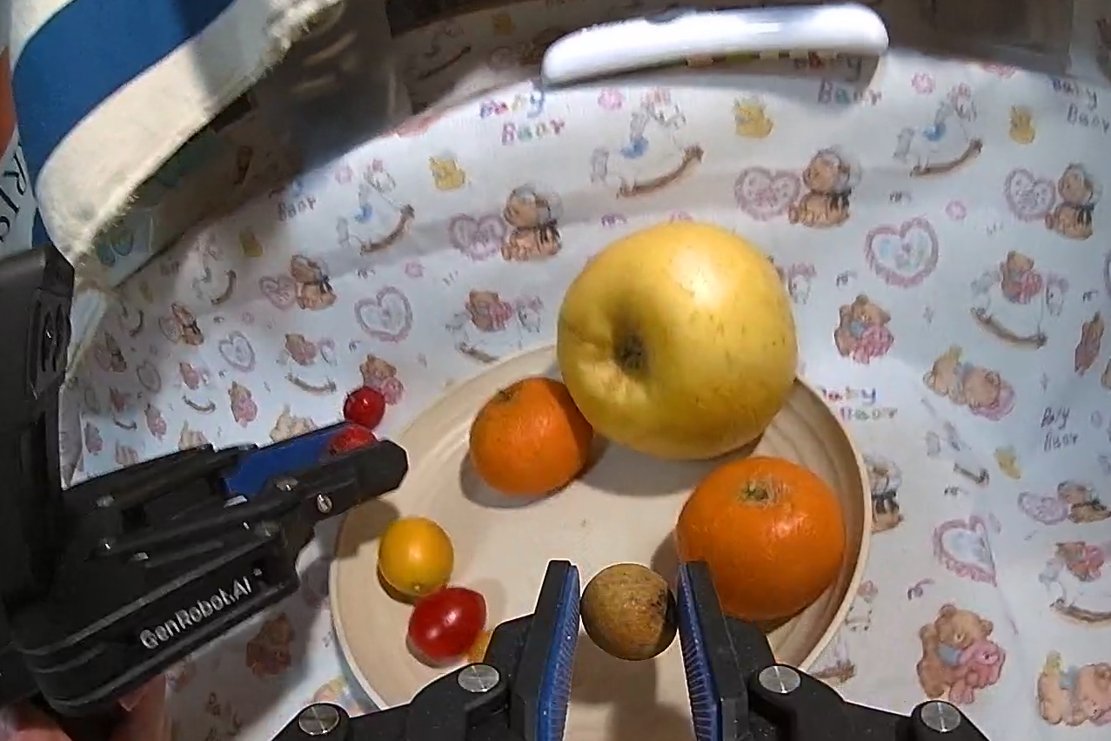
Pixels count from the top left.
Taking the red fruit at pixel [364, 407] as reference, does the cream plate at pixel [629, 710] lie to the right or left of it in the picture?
right
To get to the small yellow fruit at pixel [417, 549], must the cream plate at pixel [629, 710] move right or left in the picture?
left
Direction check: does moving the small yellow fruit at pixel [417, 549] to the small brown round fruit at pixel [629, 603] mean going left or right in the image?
right
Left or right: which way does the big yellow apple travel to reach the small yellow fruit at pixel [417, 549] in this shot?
left
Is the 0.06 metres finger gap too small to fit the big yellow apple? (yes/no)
yes
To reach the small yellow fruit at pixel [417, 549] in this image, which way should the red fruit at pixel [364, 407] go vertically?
down
